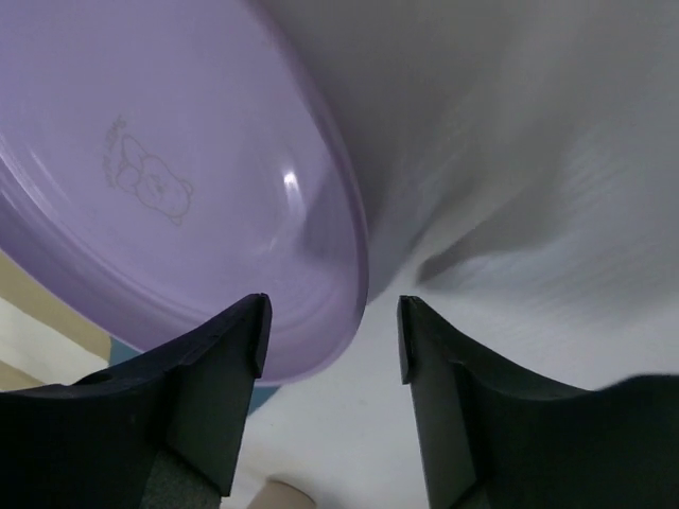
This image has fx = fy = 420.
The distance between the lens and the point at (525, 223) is 4.9 inches.
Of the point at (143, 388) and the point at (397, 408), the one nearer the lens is the point at (143, 388).
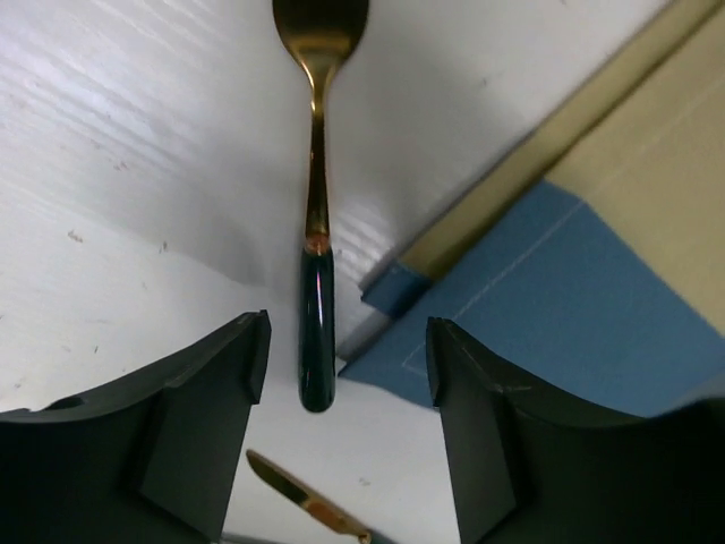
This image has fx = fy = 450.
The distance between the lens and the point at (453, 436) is 4.6 inches.
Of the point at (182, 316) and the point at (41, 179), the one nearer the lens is the point at (41, 179).
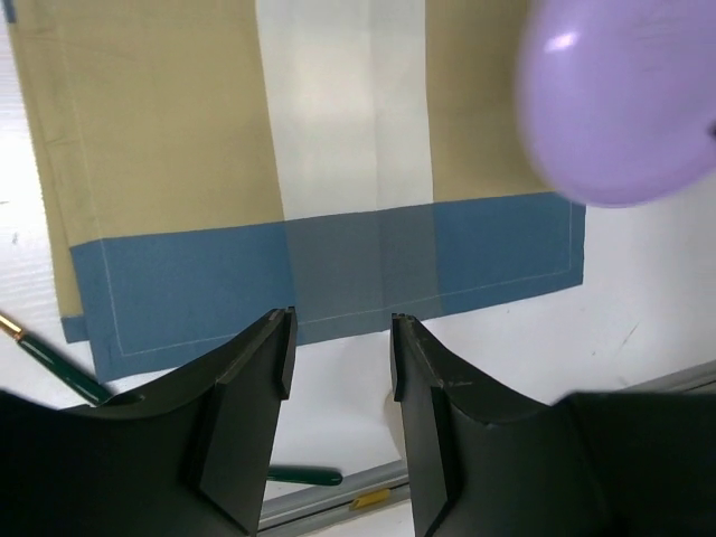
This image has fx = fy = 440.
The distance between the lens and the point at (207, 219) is 13.3 inches.
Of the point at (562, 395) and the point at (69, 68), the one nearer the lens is the point at (69, 68).
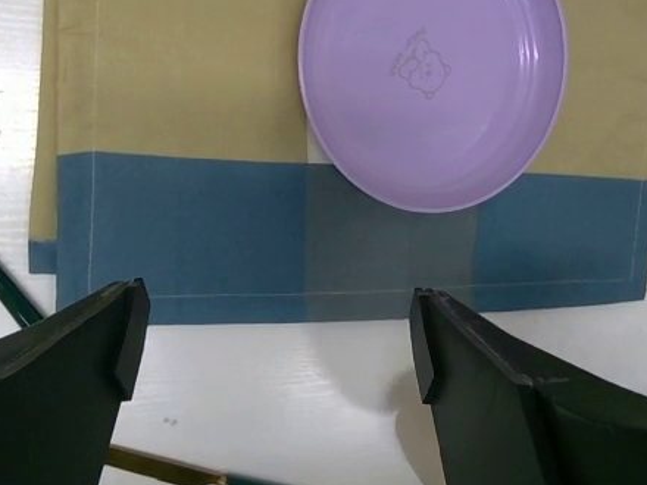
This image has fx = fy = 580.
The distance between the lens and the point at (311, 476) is 17.1 inches.
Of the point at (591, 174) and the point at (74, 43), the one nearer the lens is the point at (74, 43).
